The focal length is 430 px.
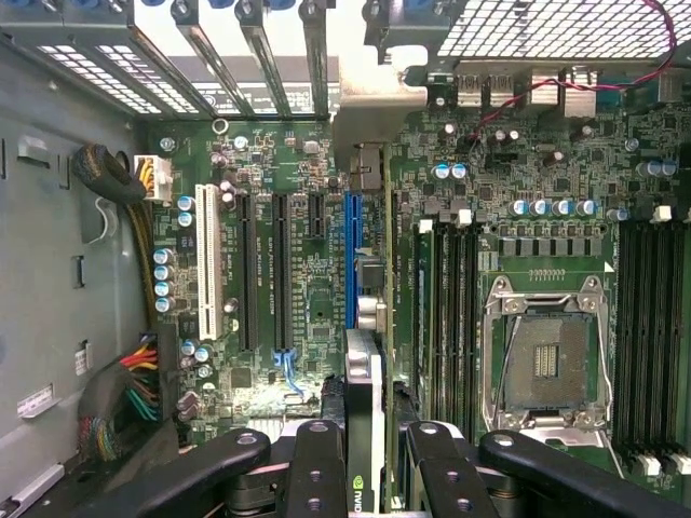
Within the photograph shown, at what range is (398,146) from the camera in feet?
0.807

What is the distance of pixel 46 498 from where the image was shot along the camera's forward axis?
0.506 ft

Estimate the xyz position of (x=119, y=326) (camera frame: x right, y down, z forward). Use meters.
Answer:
(-0.117, 0.033, 0.220)

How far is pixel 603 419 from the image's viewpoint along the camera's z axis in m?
0.257

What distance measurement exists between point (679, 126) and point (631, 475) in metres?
0.215

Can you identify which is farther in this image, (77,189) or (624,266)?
(624,266)

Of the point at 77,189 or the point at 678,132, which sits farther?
the point at 678,132

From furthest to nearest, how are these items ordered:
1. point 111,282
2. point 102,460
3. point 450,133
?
point 450,133 > point 111,282 > point 102,460

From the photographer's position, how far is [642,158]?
0.250 m

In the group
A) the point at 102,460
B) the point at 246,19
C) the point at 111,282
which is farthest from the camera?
the point at 111,282

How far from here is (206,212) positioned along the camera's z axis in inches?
9.20

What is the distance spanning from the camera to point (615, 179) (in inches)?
9.86

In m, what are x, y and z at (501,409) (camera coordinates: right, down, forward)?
(0.094, 0.088, 0.254)

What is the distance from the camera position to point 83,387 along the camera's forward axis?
0.189 metres

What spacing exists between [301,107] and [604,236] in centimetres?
19.2

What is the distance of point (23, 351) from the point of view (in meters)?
0.153

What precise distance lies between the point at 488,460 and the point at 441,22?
0.424ft

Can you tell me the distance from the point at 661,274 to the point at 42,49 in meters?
0.325

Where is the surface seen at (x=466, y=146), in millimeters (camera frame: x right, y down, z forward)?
(69, -66, 239)

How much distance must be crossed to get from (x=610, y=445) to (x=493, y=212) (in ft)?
0.525

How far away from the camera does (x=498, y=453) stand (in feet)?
0.311

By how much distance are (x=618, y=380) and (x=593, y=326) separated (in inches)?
1.48

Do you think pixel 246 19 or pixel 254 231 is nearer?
pixel 246 19
